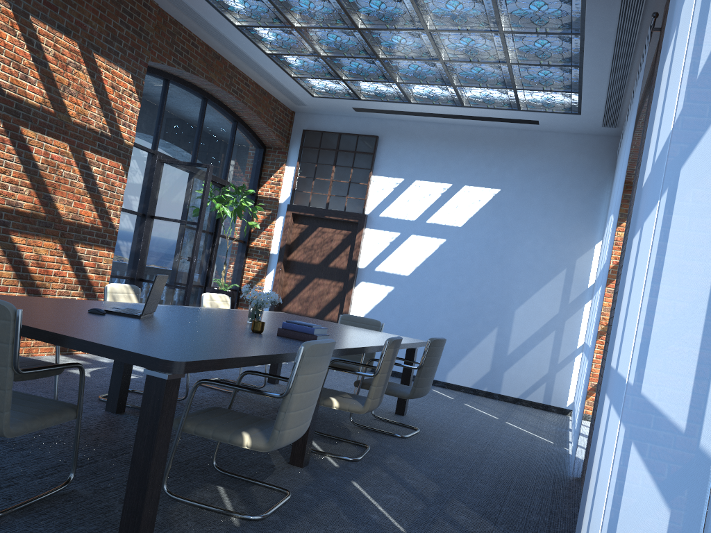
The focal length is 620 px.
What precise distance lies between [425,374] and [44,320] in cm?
336

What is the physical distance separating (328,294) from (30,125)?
209 inches

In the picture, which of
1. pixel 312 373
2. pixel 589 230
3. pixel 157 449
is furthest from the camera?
pixel 589 230

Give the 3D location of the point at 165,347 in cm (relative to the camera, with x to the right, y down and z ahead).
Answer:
(-84, 25, 273)

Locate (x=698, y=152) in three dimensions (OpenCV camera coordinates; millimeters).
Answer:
(774, -313, 1387)

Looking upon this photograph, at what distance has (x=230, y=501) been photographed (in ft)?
10.6

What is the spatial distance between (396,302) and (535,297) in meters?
2.09

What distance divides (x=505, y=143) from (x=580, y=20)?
11.7 feet

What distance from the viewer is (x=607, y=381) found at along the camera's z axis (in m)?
2.95

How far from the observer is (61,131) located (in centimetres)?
599

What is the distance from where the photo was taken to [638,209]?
291 cm

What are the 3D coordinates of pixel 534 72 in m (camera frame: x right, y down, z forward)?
(2.04, -2.49, 7.00)

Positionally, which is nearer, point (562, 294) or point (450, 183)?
point (562, 294)

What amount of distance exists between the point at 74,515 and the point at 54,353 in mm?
4098

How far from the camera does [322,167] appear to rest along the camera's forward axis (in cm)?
1010

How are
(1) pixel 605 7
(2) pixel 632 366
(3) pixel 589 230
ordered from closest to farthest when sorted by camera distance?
(2) pixel 632 366 → (1) pixel 605 7 → (3) pixel 589 230

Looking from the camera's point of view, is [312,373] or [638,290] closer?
[638,290]

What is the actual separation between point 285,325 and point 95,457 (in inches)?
55.3

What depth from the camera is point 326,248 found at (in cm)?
1011

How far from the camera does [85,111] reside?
623 cm

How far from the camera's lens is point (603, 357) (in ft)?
16.2

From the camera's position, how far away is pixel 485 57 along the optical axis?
6827 mm

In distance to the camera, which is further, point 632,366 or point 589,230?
point 589,230
